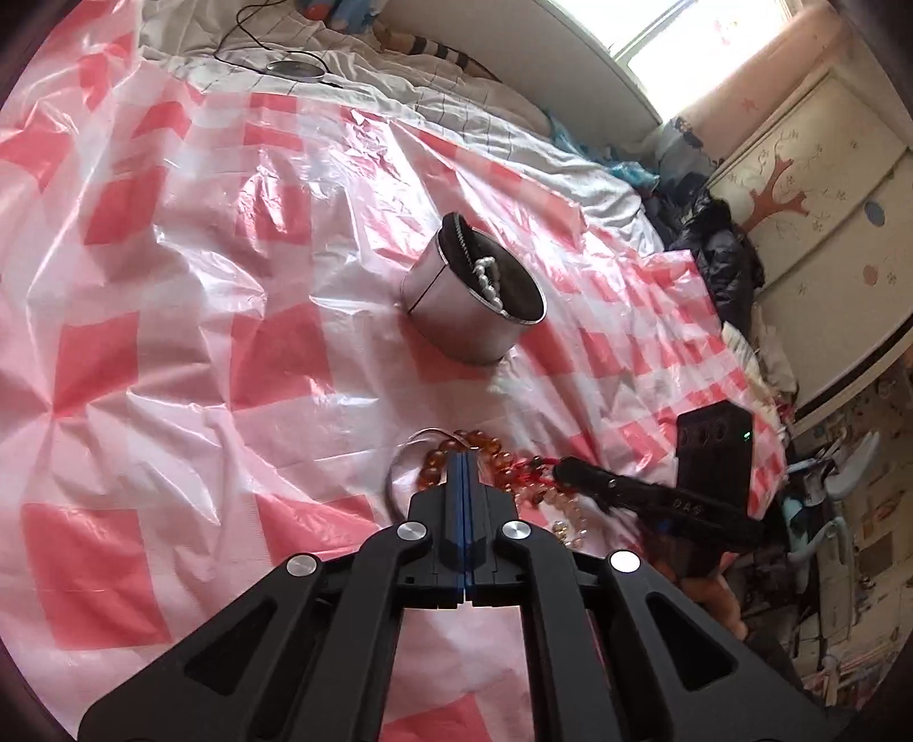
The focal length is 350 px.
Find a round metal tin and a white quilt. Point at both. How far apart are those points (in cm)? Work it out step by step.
Round metal tin: pixel (457, 320), depth ≈ 22.1 cm
White quilt: pixel (457, 109), depth ≈ 58.2 cm
Gap in the image plane ≈ 50.9 cm
Depth gap = 58.2 - 22.1 = 36.1 cm
Distance = sqrt(gap in the image plane^2 + depth gap^2) = sqrt(50.9^2 + 36.1^2) = 62.4 cm
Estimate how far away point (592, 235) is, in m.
0.624
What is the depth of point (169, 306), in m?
0.131
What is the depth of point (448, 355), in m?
0.235
